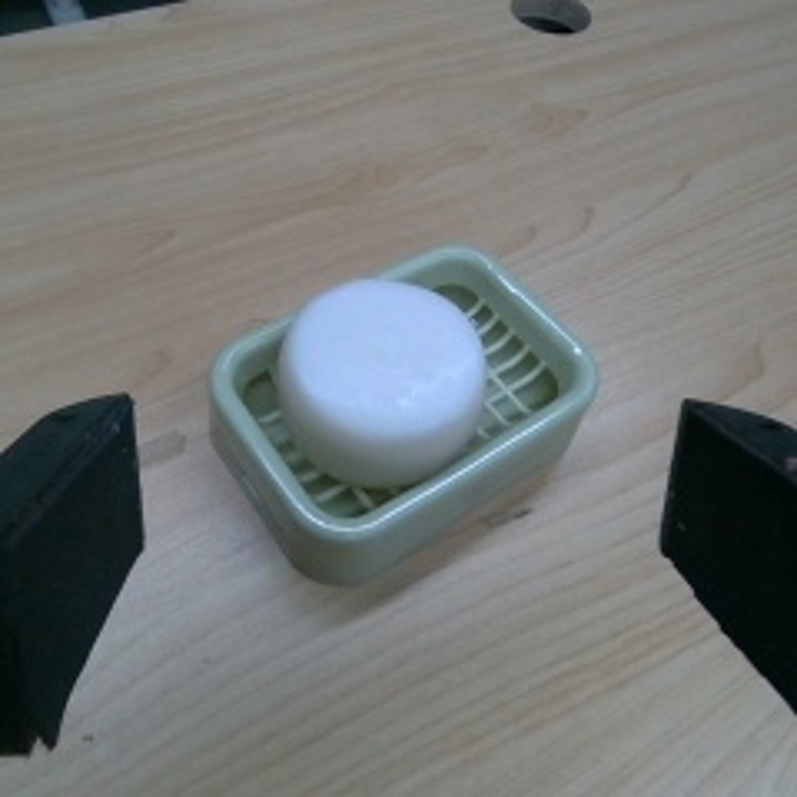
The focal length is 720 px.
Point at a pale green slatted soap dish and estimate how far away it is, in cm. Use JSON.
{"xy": [549, 410], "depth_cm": 23.7}
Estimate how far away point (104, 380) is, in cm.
26.9
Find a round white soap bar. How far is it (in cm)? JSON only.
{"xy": [380, 380], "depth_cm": 21.3}
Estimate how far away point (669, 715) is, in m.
0.218
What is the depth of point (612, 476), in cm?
26.2
